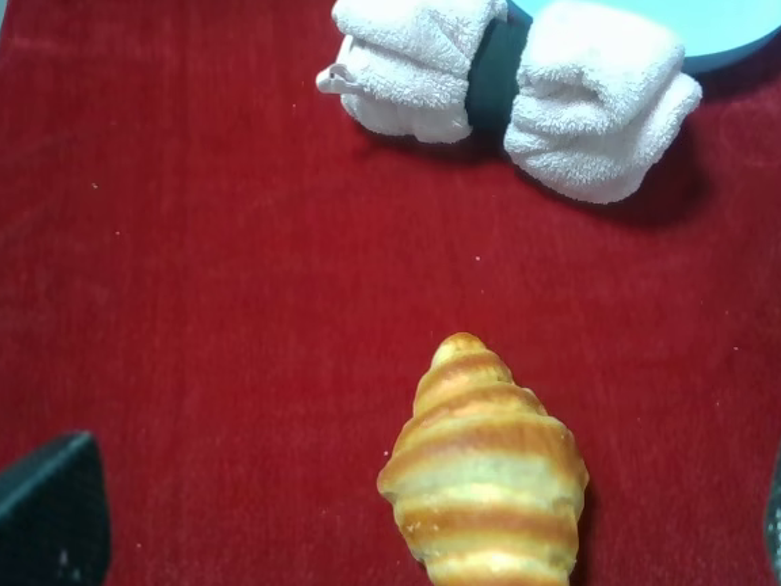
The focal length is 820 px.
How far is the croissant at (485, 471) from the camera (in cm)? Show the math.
True size ~ 8.2 cm
Edges: (391, 458), (586, 486)
Size in pixels = sqrt((586 - 391)**2 + (486 - 458)**2) = 197 px
Distance from the camera = focal length * true size / size in pixels = 820 * 8.2 / 197 = 34.1 cm
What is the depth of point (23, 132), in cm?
47.7
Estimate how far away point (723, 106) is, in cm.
49.9
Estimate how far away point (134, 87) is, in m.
0.498
